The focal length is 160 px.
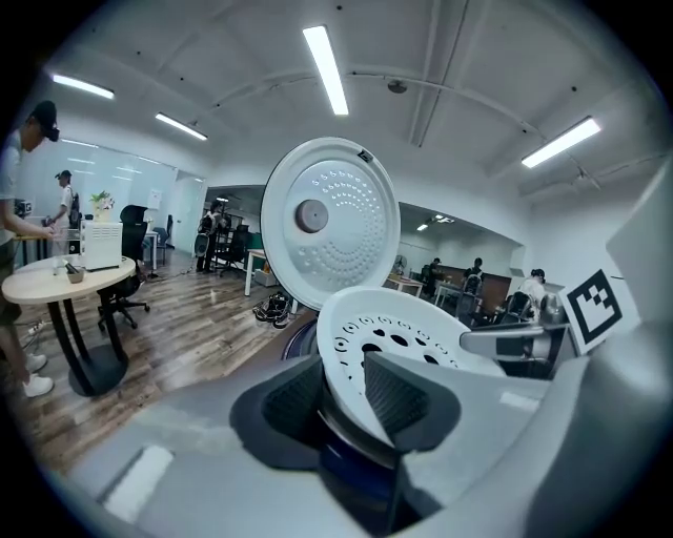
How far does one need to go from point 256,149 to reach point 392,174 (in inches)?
127.21

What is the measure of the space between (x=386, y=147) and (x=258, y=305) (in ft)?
11.289

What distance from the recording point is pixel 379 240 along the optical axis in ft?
0.888

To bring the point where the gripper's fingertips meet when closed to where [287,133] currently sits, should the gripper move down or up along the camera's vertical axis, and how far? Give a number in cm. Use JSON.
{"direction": "up", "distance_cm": 315.5}

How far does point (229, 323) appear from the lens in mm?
1558

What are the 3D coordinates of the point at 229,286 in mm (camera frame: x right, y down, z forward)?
(-1963, 202, 2454)

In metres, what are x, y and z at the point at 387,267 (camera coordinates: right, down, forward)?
(0.082, -0.013, 0.280)

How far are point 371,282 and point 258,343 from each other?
1.613 meters

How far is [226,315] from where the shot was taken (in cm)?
166.5

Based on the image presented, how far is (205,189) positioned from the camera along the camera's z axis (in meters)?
3.408

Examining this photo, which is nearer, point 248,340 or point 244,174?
point 248,340

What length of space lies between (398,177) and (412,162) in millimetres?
419

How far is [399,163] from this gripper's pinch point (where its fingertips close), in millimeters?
3310

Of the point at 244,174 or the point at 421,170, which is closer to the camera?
the point at 421,170

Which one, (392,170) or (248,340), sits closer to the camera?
(248,340)

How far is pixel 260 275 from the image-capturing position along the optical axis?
113.72 inches

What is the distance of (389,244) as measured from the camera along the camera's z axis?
27.7 centimetres

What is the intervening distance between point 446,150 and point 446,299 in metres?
3.919

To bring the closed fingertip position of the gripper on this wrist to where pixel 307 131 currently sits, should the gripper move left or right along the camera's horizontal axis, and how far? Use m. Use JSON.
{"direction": "left", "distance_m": 0.725}

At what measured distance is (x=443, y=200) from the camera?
2.402 meters

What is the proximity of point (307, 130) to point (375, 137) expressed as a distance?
56.48 inches

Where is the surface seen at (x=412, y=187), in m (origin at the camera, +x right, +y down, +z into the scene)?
(1.258, -1.556, 2.491)

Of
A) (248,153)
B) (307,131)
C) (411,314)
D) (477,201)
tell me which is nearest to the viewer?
(411,314)

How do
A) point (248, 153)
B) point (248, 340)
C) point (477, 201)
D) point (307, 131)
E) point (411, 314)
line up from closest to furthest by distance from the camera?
point (411, 314) → point (248, 340) → point (477, 201) → point (307, 131) → point (248, 153)

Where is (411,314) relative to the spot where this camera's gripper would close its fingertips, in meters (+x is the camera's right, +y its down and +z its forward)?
(0.096, 0.006, 0.113)

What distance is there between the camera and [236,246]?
300.2cm

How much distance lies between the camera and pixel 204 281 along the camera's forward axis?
2330 mm
